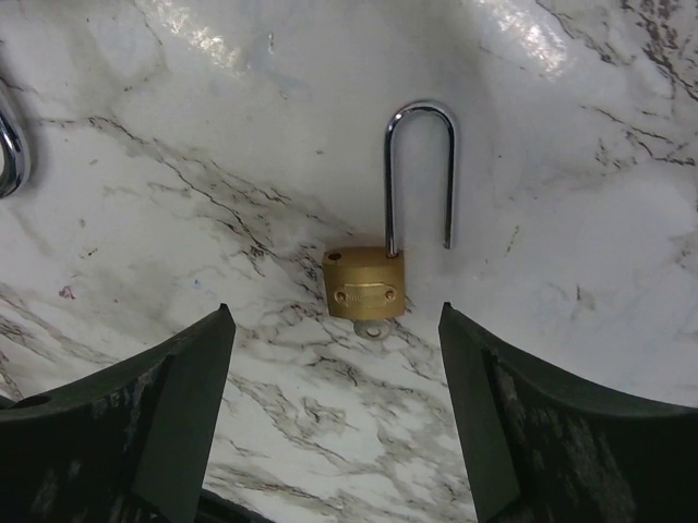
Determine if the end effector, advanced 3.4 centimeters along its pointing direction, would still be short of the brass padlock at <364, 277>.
No.
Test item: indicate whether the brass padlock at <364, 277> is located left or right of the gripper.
right
